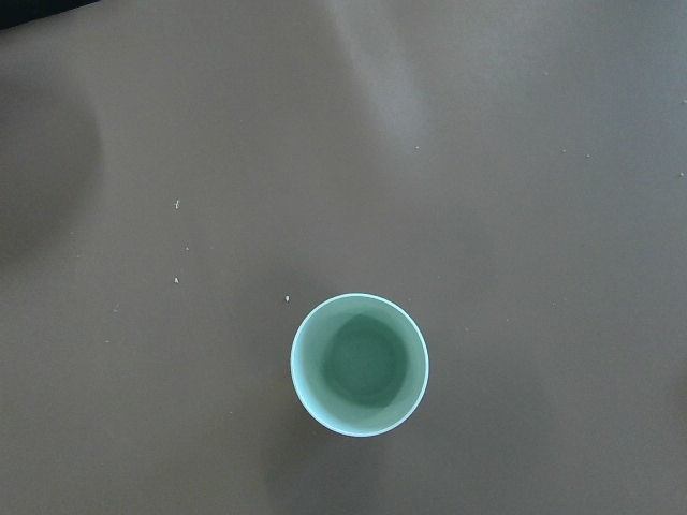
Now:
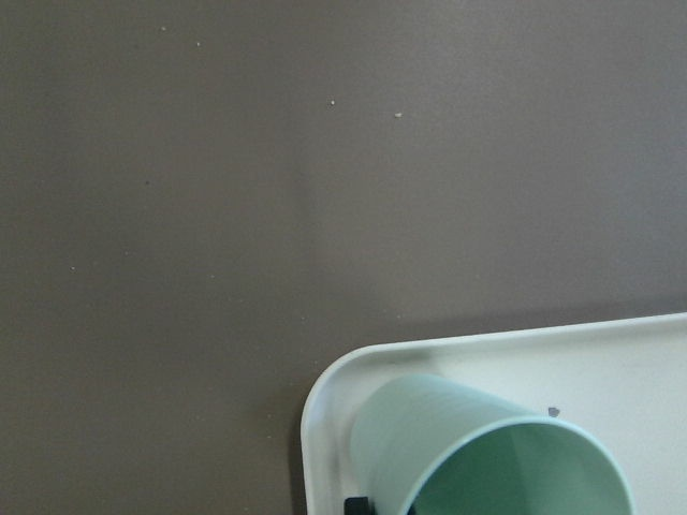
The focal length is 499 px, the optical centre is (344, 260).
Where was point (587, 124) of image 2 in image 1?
out of view
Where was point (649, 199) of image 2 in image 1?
out of view
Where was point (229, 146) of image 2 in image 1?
[623, 212]
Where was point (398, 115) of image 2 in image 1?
out of view
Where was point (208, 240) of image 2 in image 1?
[628, 272]
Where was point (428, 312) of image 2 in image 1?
out of view
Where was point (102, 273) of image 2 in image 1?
[570, 303]
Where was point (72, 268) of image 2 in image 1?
[551, 303]
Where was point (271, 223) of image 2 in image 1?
[664, 255]
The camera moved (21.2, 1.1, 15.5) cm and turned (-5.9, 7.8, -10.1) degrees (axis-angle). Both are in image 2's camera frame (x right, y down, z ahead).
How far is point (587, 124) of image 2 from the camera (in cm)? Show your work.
Match in image 1: out of view, so can't triangulate
Depth by eye ≈ 24.5 cm
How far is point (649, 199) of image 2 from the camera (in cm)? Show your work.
Match in image 1: out of view, so can't triangulate
Depth by eye ≈ 24.4 cm
